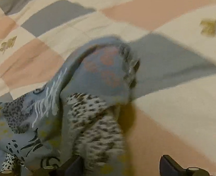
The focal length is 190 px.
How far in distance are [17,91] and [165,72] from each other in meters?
0.26

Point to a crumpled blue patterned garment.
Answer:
(69, 116)

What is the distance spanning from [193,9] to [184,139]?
0.724 feet

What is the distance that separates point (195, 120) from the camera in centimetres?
19.7

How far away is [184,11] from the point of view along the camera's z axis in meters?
0.29

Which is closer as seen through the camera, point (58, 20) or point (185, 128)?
point (185, 128)

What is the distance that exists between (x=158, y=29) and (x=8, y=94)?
0.29m

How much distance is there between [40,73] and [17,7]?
1.268 feet

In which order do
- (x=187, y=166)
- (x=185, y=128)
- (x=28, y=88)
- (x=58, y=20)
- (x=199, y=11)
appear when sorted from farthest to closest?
(x=58, y=20) → (x=28, y=88) → (x=199, y=11) → (x=185, y=128) → (x=187, y=166)

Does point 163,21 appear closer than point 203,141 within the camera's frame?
No

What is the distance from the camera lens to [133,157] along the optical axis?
196mm

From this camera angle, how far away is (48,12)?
0.44m

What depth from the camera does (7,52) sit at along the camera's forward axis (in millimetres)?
427

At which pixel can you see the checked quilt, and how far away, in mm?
(186, 105), 211 mm

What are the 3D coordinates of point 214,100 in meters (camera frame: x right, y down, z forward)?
(0.123, 0.011, 0.203)

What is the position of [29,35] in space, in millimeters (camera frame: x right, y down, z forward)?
(-181, -125, 417)

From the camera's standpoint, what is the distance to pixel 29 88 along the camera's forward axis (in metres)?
0.33

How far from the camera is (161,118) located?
212 millimetres

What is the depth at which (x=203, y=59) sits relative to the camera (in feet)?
0.79
